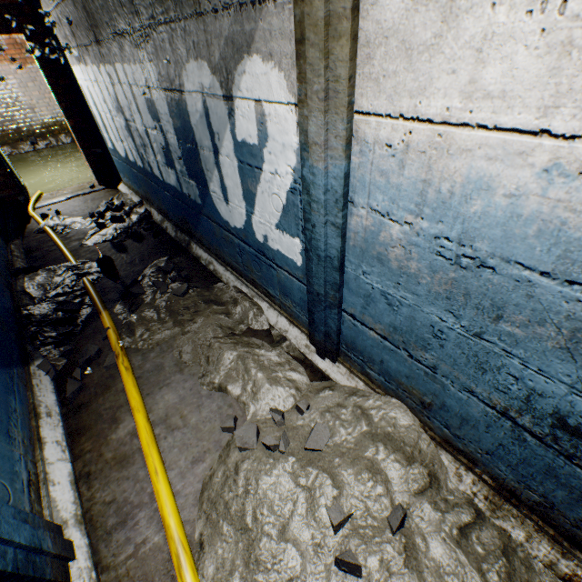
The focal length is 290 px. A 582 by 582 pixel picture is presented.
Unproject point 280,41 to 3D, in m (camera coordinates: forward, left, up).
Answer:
(1.13, 0.04, 0.97)

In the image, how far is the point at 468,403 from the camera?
126 cm

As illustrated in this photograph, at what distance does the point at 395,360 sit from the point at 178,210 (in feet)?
9.24

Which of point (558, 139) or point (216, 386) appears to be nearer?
point (558, 139)

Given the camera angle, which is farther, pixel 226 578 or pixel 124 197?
pixel 124 197

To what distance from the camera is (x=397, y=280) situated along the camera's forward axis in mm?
1244

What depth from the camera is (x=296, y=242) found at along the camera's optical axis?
67.4 inches

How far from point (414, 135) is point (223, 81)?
3.77 feet

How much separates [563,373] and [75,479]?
2.33 metres

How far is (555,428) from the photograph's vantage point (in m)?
1.01

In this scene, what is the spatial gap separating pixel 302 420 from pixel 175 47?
235cm

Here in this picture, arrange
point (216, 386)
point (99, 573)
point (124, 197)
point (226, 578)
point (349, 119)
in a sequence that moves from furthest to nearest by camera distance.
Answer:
point (124, 197)
point (216, 386)
point (99, 573)
point (226, 578)
point (349, 119)

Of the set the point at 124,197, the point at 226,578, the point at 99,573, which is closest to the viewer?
the point at 226,578

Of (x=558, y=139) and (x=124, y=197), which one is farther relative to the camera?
(x=124, y=197)

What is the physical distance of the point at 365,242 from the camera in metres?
1.29

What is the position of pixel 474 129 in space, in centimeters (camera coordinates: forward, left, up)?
(78, -49, 43)

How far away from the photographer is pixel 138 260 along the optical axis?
3.38m

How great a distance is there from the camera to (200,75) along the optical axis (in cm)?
168

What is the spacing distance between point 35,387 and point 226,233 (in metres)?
1.74

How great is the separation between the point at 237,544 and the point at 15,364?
74.2 inches

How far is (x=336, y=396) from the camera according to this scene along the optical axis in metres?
1.84

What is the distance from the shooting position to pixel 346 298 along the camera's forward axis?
62.6 inches

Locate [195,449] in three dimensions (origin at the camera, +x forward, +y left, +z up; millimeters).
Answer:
(1740, 574, -949)
